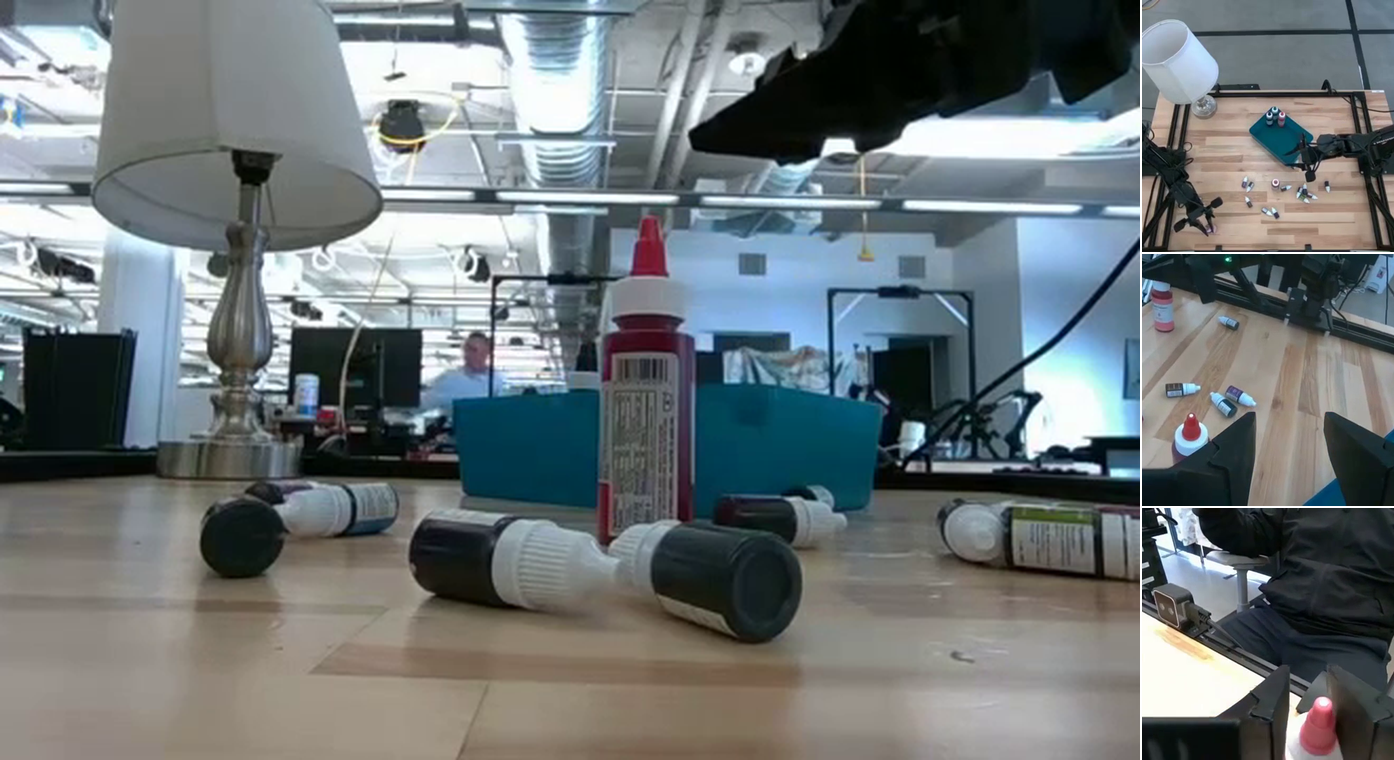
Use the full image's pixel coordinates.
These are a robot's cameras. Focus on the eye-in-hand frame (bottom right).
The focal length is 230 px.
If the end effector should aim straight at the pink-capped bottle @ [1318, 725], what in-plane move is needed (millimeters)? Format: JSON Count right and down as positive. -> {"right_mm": 1, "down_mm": 5}
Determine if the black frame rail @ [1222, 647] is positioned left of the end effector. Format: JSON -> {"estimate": true}
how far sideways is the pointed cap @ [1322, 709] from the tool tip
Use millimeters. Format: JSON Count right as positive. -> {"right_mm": 2}
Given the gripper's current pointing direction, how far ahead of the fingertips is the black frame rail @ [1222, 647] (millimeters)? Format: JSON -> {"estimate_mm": 162}
